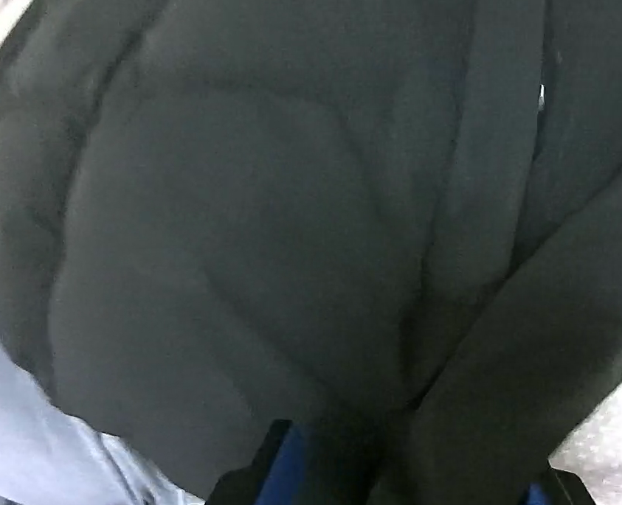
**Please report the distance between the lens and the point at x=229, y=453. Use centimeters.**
15.3 cm.

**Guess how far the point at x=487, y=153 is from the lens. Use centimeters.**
11.8 cm.

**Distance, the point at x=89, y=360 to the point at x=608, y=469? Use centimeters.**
22.3 cm.

